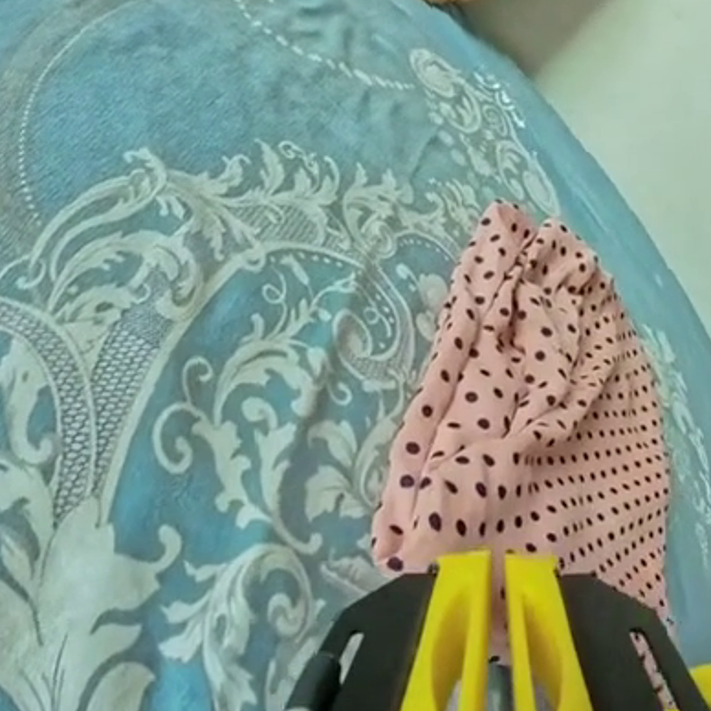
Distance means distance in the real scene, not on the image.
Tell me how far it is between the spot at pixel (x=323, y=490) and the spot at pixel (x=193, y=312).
9.8 cm
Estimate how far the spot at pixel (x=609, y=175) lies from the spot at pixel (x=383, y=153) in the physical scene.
67.2 cm
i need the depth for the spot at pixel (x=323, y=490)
22.7 cm
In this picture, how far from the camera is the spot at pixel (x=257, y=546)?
18.9 cm
